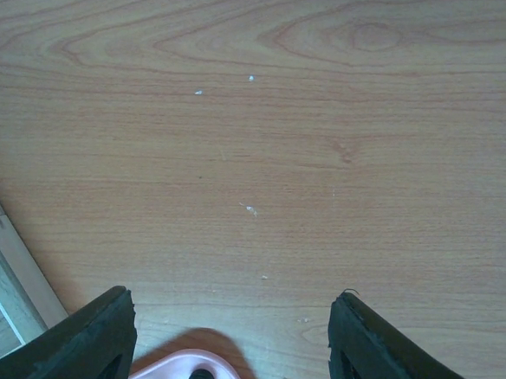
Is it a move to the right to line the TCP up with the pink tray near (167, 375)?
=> no
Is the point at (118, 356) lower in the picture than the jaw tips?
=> yes
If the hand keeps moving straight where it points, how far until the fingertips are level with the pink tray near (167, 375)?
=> 9 centimeters
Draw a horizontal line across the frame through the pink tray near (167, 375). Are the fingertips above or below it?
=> above
